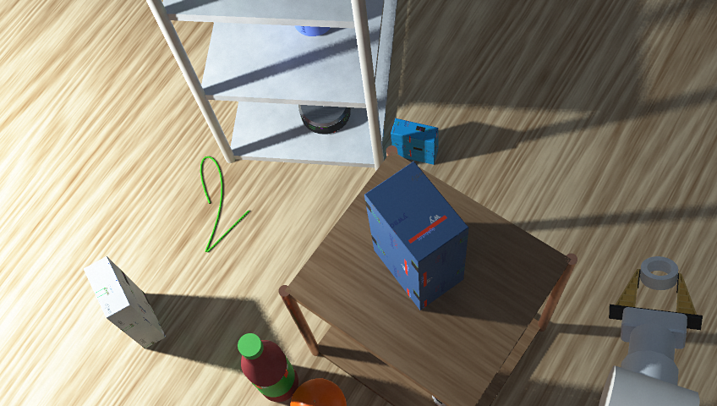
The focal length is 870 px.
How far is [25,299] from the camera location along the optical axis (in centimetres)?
139.8

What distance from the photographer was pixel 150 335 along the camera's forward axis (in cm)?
131.7

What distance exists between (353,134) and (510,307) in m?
0.531

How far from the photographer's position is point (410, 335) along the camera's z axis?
101.2 cm

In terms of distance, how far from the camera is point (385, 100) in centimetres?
147.4

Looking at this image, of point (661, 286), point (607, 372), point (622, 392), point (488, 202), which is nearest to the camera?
point (622, 392)

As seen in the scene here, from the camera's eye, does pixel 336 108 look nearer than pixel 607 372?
No

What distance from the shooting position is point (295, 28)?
1.305m

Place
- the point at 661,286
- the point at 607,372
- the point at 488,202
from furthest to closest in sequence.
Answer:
1. the point at 488,202
2. the point at 607,372
3. the point at 661,286

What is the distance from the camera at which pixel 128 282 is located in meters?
1.279

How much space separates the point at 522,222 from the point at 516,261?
35.7cm

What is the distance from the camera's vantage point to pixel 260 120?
147.8 centimetres

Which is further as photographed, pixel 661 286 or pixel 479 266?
pixel 661 286

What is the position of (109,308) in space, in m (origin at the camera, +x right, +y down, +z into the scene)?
(-0.342, 0.145, 1.194)

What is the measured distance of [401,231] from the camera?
0.881 metres

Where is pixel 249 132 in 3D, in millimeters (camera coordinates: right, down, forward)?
(-184, -119, 1470)

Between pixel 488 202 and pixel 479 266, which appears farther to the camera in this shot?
pixel 488 202

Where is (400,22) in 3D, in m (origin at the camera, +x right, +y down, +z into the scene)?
(0.075, -0.322, 1.551)

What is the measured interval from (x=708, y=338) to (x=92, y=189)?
1.009 metres

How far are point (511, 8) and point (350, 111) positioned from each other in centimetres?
35.3

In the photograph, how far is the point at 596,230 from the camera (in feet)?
4.489

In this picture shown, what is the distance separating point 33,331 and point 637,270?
92.4 cm

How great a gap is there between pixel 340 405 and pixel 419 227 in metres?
0.447
